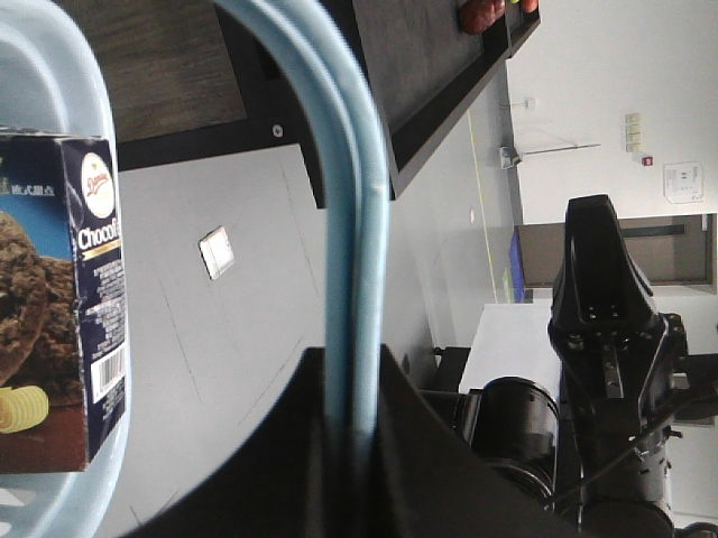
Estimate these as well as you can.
Query: Which is closer: the spot at (316, 43), the spot at (698, 418)?
Result: The spot at (316, 43).
Query: From the spot at (168, 298), how far is the spot at (48, 460)?
Result: 49 inches.
Query: Hey, which is nearer the camera, the spot at (385, 444) or the spot at (178, 392)?
Result: The spot at (385, 444).
Query: Can you tell me which is farther away, the spot at (209, 145) or the spot at (168, 298)?
Result: The spot at (168, 298).
Query: What's the distance to the spot at (48, 460) from the camera position?
Result: 8 inches.
Query: Give an estimate of the distance between the spot at (209, 145) and the spot at (698, 418).
Result: 22 inches.
